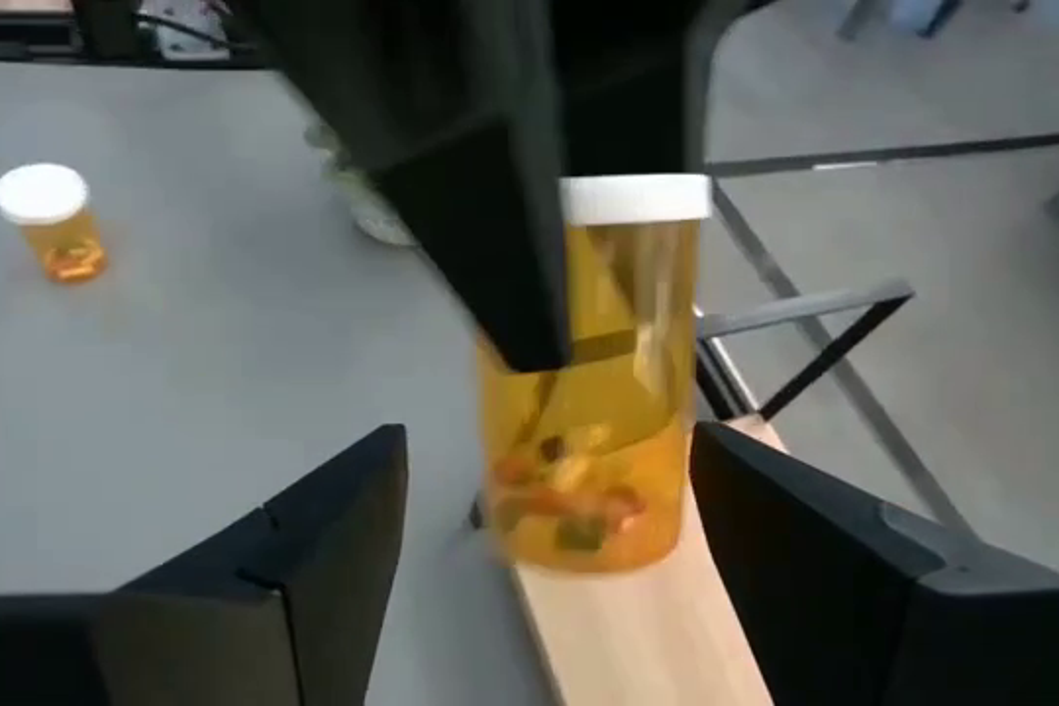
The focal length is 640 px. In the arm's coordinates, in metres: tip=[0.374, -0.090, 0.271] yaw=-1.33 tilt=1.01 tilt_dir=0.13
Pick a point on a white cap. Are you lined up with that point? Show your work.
White cap: pixel (40, 189)
Going straight down, the gripper lands at: (565, 456)
Gap right in the picture ≈ -0.259 m
Gap up in the picture ≈ 0.251 m
Picture right, in the arm's axes = (cos(yaw), sin(yaw)) = (cos(-1.33), sin(-1.33)) = (0.238, -0.971)
Picture up, in the arm's axes = (-sin(yaw), cos(yaw)) = (0.971, 0.238)
Move = gap right · picture right + gap up · picture up = -0.259 · (0.238, -0.971) + 0.251 · (0.971, 0.238) = (0.182, 0.311) m
Target = tip + move = (0.374, -0.090) + (0.182, 0.311) = (0.556, 0.221) m
Length of the move = √(0.182² + 0.311²) = 0.360 m
Lined up (within 0.02 m)? 0.360 ≥ 0.02, so no
